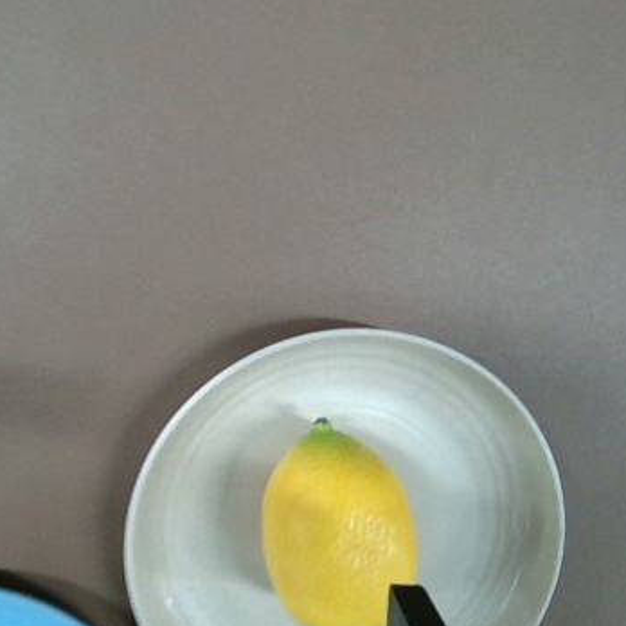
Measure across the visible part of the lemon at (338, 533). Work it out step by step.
Physical size: about 7.2 cm
Opposite edges: (287, 609), (386, 463)
Apparent size = sqrt((386 - 287)^2 + (609 - 463)^2) = 176 px
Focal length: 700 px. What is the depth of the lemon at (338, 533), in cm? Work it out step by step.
Distance = focal length * physical size / apparent size = 700 * 7.2 / 176 = 28.6 cm
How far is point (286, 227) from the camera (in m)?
0.309
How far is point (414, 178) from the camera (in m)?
0.309
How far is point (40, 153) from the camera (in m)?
0.297
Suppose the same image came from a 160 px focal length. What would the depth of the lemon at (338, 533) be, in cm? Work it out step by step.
Distance = focal length * physical size / apparent size = 160 * 7.2 / 176 = 6.5 cm
